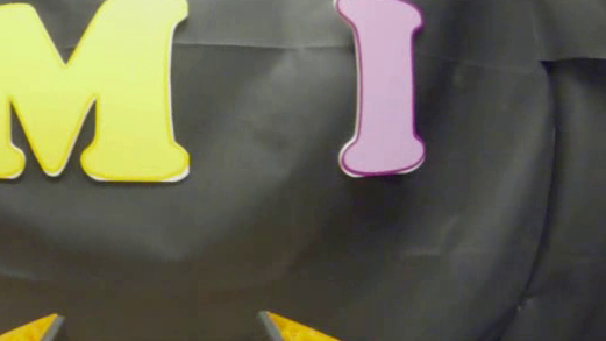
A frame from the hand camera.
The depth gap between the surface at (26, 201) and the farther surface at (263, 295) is 5.9 inches.
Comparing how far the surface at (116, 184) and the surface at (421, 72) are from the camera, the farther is the surface at (421, 72).
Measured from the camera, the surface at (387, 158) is 23.7 inches away.
